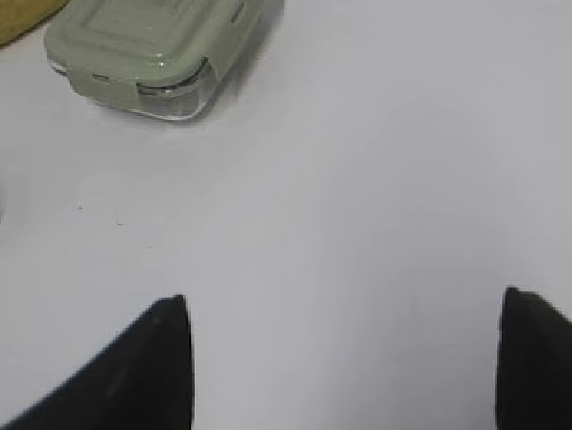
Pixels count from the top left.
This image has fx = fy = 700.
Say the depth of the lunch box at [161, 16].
around 423 mm

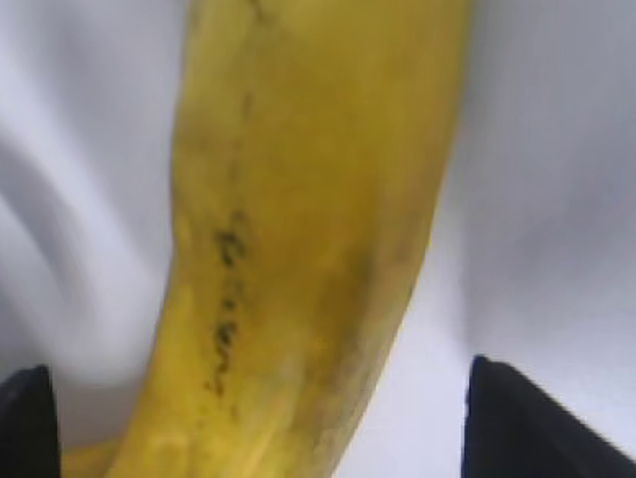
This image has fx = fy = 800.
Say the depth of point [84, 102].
around 151 mm

